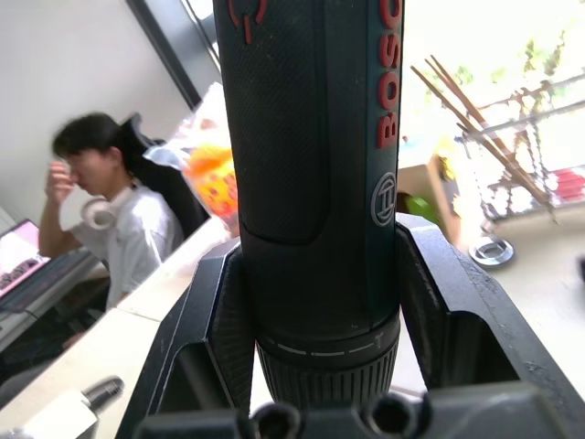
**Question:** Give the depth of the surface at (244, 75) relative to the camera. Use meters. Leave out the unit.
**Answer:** 0.062

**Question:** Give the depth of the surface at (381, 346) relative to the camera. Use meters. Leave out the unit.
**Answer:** 0.083

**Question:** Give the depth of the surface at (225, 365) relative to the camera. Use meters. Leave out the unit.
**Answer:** 0.066

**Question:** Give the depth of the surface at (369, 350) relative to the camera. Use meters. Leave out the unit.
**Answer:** 0.081

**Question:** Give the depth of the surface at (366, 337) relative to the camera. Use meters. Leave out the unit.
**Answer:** 0.080

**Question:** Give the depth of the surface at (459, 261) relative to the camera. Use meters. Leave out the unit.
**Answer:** 0.067

